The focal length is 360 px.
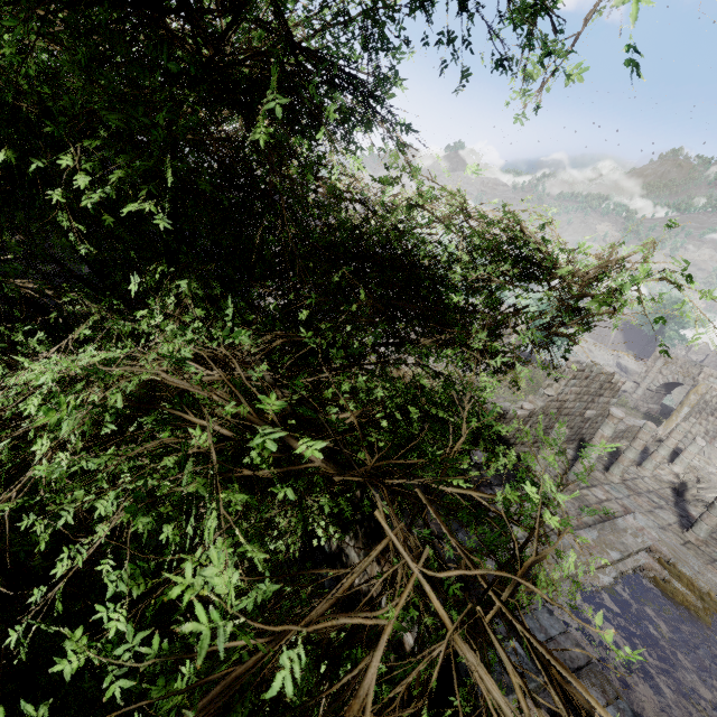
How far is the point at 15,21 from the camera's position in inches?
69.2

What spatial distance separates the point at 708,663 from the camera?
406 inches

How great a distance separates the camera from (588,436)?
20281mm

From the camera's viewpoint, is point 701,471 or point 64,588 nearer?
point 64,588

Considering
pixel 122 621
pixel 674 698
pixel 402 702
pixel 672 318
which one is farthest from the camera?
pixel 672 318

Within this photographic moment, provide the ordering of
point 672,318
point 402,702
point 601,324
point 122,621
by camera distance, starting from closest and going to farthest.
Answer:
point 122,621, point 402,702, point 672,318, point 601,324

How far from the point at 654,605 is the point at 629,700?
171 inches

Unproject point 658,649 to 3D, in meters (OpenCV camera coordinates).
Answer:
(8.62, 8.36, 10.31)

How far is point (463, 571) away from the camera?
3.44 feet

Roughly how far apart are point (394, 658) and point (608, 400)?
19.3 m

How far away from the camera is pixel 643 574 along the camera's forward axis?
507 inches

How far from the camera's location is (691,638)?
10.9m

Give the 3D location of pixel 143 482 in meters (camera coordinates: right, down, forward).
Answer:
(-0.89, 0.51, 1.49)

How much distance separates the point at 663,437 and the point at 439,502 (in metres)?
30.1

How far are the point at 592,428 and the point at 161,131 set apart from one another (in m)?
23.3

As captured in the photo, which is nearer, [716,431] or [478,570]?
[478,570]

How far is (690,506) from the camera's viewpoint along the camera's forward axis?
17.8 metres

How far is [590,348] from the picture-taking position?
2618 inches

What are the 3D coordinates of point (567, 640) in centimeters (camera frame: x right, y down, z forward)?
(525, 707, 900)

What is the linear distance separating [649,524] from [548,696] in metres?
10.0

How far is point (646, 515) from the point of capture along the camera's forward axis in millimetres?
15719

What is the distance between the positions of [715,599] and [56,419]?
1854cm

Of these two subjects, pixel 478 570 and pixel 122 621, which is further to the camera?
pixel 122 621
